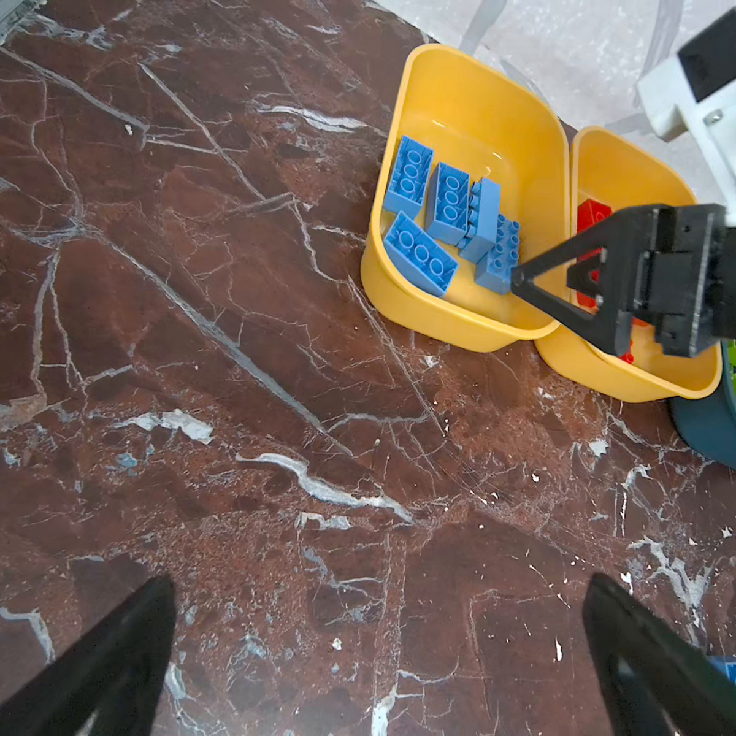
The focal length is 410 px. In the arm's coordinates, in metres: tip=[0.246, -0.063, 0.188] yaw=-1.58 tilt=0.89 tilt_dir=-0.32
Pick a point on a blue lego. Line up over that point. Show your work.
Blue lego: pixel (479, 238)
Where the gripper would land: (268, 564)
Offset right in the picture ≈ 0.150 m
Offset up in the picture ≈ 0.233 m
Picture right, in the arm's axes = (cos(yaw), sin(yaw)) = (cos(-1.58), sin(-1.58)) = (-0.009, -1.000)
Picture up, in the arm's axes = (-sin(yaw), cos(yaw)) = (1.000, -0.009)
Move = offset right * picture right + offset up * picture up = 0.150 * (-0.009, -1.000) + 0.233 * (1.000, -0.009) = (0.232, -0.152) m
Target = tip + move = (0.246, -0.063) + (0.232, -0.152) = (0.478, -0.215) m
Length of the move = sqrt(0.232^2 + (-0.152)^2) = 0.277 m
Lined up before moving (within 0.02 m)? 0.277 >= 0.02, so no
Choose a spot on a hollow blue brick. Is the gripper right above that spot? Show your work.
Hollow blue brick: pixel (492, 274)
Where the gripper would land: (268, 564)
Offset right in the picture ≈ 0.167 m
Offset up in the picture ≈ 0.211 m
Picture right, in the arm's axes = (cos(yaw), sin(yaw)) = (cos(-1.58), sin(-1.58)) = (-0.009, -1.000)
Picture up, in the arm's axes = (-sin(yaw), cos(yaw)) = (1.000, -0.009)
Move = offset right * picture right + offset up * picture up = 0.167 * (-0.009, -1.000) + 0.211 * (1.000, -0.009) = (0.209, -0.169) m
Target = tip + move = (0.246, -0.063) + (0.209, -0.169) = (0.455, -0.232) m
Length of the move = sqrt(0.209^2 + (-0.169)^2) = 0.269 m
Lined up (within 0.02 m)? 0.269 >= 0.02, so no
